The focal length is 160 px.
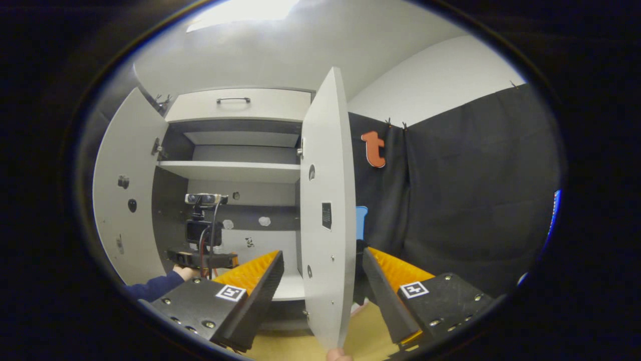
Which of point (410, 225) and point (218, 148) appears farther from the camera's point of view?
point (410, 225)

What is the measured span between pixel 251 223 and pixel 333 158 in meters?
0.54

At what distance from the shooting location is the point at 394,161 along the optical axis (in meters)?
1.06

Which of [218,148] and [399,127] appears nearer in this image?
[218,148]

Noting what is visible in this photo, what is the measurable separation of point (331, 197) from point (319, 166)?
0.298 feet

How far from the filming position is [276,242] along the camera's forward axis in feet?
2.08

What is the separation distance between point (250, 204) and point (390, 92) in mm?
1686

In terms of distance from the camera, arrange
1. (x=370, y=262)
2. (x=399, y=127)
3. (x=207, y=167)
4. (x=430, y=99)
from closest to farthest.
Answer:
(x=370, y=262)
(x=207, y=167)
(x=430, y=99)
(x=399, y=127)

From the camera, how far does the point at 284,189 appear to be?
2.242 feet

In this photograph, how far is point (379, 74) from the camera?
1392mm

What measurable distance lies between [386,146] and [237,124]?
97.6 centimetres

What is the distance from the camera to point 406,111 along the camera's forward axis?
114.0 centimetres

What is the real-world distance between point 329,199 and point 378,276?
0.16 metres

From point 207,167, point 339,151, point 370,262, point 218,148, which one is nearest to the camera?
point 370,262

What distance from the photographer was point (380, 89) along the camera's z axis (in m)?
1.42

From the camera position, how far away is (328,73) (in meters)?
0.26

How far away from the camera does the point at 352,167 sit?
0.20 metres

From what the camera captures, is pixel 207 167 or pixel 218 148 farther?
pixel 218 148

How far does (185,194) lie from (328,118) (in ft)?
2.11

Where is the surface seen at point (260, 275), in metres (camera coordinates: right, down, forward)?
(-0.044, 0.075, 0.094)

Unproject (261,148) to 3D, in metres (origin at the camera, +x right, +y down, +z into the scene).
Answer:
(-0.267, -0.181, 0.666)

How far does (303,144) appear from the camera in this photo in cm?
44.3

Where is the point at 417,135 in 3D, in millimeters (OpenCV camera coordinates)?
(738, -418, 1016)
